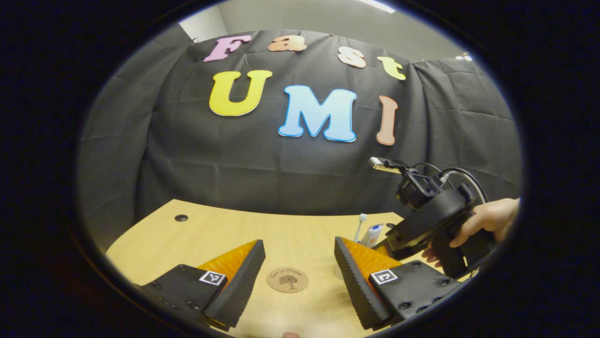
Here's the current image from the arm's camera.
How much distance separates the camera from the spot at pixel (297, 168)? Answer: About 783 millimeters.
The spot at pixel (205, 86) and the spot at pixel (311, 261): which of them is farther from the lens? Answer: The spot at pixel (205, 86).
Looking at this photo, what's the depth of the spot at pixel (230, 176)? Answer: About 738 millimeters.
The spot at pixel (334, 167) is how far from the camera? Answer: About 799 millimeters.
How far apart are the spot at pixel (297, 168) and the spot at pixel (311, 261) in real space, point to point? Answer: About 524 millimeters.
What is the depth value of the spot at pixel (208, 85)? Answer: About 633 millimeters.
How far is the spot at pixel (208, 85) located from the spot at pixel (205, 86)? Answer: About 27 millimeters.
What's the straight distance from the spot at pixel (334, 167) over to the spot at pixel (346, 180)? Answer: About 109 millimeters.
